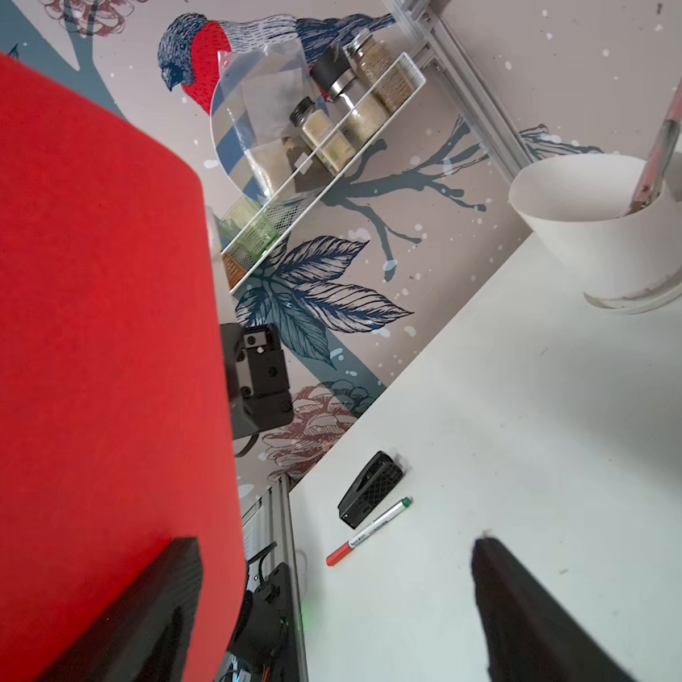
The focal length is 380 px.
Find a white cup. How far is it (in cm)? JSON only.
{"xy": [634, 257], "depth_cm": 39.0}
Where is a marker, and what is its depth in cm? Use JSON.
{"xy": [395, 510], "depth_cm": 49.4}
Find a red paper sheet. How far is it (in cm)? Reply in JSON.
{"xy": [74, 349], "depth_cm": 7.4}
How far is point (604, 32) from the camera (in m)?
0.480
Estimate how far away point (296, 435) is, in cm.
81.2
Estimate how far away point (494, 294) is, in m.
0.677
